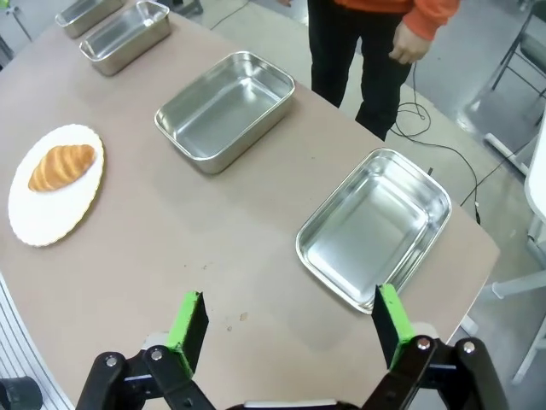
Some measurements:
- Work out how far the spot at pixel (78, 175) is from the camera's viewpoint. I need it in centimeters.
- ~41cm
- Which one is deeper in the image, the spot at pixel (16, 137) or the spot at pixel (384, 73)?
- the spot at pixel (384, 73)
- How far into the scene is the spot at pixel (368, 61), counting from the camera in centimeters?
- ~83cm
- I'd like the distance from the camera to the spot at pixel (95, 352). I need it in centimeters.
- ~33cm
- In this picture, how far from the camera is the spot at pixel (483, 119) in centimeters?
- ~153cm
